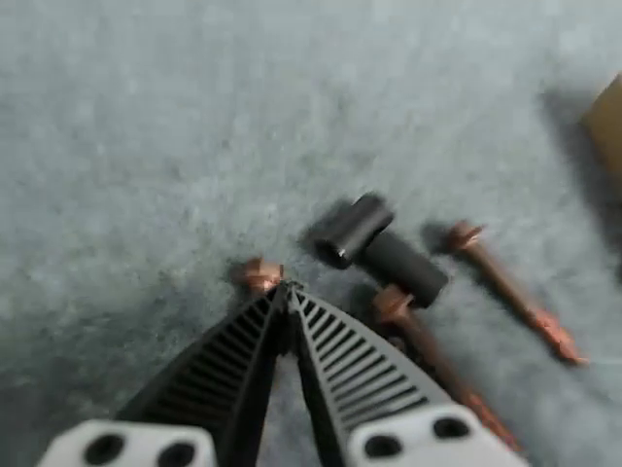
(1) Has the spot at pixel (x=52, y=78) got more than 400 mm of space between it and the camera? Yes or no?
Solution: No
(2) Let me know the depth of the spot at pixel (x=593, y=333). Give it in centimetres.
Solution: 20.3 cm or so.
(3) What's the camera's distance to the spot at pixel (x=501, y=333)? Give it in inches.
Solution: I'd estimate 7.7 in.
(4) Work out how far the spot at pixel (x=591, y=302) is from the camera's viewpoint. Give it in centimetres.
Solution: Estimated at 21.2 cm.
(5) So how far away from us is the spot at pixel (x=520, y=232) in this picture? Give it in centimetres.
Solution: Somewhere near 22.9 cm.
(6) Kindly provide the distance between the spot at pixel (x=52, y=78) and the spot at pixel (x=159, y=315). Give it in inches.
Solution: About 6.0 in.
